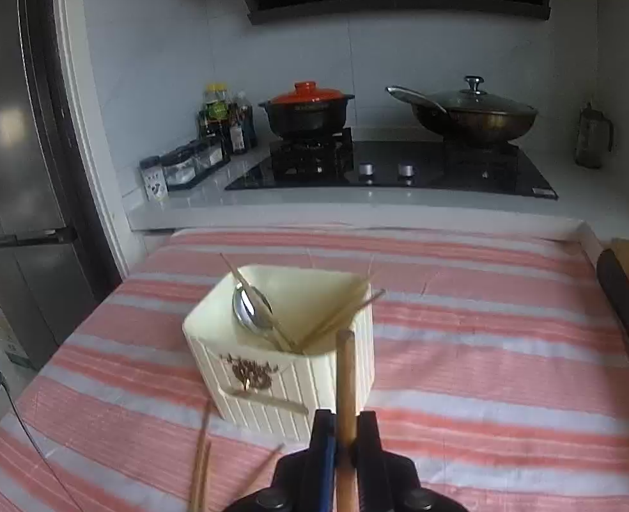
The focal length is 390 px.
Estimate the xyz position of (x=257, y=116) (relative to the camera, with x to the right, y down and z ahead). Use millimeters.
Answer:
(-201, -491, 1314)

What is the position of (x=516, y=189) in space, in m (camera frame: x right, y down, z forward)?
(0.427, -0.157, 0.761)

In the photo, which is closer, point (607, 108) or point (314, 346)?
point (314, 346)

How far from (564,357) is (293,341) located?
337mm

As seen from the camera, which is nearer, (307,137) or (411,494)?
(411,494)

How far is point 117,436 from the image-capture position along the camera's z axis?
0.39 m

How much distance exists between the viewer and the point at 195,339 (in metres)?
0.34

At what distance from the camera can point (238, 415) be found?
15.05 inches

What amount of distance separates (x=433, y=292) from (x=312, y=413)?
306mm

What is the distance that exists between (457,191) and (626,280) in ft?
1.33

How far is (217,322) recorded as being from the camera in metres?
0.40

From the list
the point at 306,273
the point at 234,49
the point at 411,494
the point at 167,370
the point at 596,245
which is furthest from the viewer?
the point at 234,49

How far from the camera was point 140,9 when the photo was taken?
865 mm

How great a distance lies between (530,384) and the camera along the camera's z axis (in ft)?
1.25

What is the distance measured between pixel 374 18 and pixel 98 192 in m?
0.93

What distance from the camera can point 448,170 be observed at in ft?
2.90

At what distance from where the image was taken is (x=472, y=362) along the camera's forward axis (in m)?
0.42

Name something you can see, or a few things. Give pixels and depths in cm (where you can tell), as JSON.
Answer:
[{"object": "wok", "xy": [467, 117], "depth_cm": 77.7}, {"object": "wooden chopstick", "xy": [345, 379]}, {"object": "red-lidded pot", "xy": [309, 111], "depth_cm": 93.9}]
